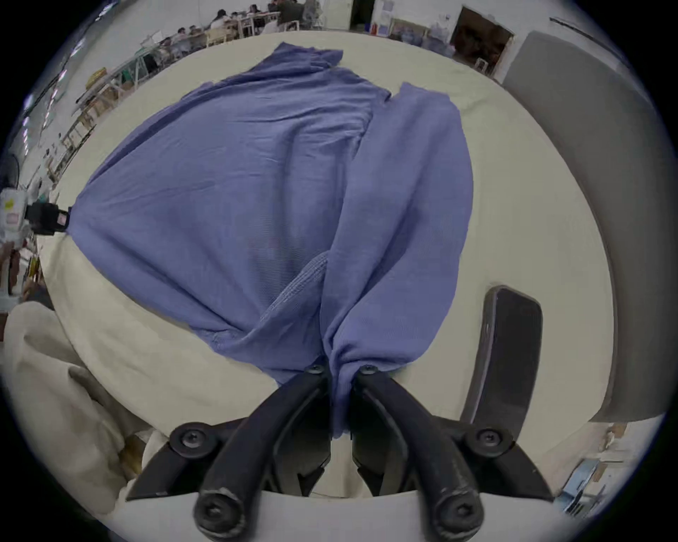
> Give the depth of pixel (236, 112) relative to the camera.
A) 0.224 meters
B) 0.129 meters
A
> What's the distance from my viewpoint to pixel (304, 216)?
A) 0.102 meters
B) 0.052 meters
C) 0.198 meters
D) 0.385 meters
C
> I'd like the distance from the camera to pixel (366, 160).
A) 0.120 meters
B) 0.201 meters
B
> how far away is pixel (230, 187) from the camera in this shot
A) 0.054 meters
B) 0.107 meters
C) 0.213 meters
C
